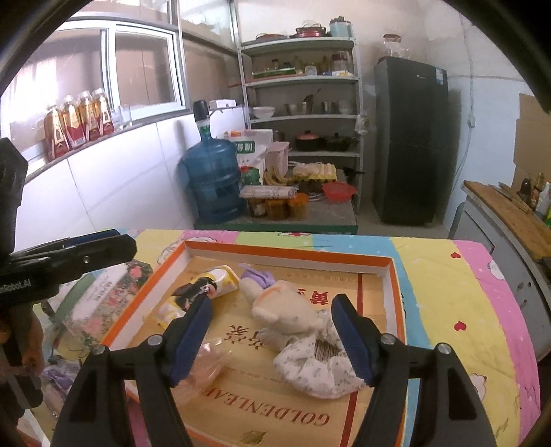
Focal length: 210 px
(1) Which is closer to where the photo was taken from, point (195, 70) or point (153, 77)?
Solution: point (153, 77)
(2) Which is closer to where the photo was taken from, point (337, 241) or point (396, 124)?
Solution: point (337, 241)
(3) Which is closer to where the photo was taken from, point (362, 318) or point (239, 322)?
Solution: point (362, 318)
(4) what is distance of point (117, 256) to the camera
Give it in centimetres. Leave out the unit.
Solution: 11.1
(5) How far do you reckon point (337, 241) is from point (396, 124)? Give it in centimetres. Leave out the unit.
Solution: 152.6
(6) Say how far point (195, 70) is from point (153, 77). Give it in centimetres. Leave out the unit.
Solution: 52.1
